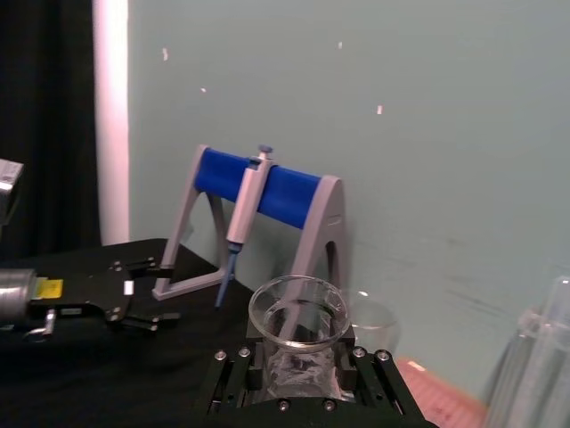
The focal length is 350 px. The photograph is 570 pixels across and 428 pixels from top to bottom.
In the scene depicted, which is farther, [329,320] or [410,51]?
[410,51]

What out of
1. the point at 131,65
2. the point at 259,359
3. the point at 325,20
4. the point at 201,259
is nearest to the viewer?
the point at 259,359

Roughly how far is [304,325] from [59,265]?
0.70m

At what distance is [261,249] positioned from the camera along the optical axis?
672mm

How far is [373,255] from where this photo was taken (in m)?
0.49

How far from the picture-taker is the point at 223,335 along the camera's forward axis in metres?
0.55

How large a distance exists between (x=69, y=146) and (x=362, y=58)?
0.85 metres

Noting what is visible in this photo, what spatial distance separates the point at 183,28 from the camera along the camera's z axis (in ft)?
2.56

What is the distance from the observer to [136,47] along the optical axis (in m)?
0.96

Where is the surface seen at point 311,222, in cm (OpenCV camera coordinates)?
(3.4, 1.0, 42.2)

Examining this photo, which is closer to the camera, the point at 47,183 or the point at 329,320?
the point at 329,320

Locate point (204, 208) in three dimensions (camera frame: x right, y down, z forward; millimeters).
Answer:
(-180, -14, 808)

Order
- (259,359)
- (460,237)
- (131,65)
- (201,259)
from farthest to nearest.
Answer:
(131,65) → (201,259) → (460,237) → (259,359)

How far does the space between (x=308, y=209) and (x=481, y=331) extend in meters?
0.24

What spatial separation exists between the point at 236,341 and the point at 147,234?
0.62 metres

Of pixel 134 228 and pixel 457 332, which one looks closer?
pixel 457 332

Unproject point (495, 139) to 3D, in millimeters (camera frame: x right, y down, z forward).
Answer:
(226, -79, 370)

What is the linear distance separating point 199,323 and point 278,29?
500mm

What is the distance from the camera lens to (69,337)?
493 millimetres

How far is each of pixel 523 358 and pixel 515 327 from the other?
3.1cm

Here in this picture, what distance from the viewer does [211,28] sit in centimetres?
70.7

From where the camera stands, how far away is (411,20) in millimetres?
421

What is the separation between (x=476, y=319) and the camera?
403 millimetres
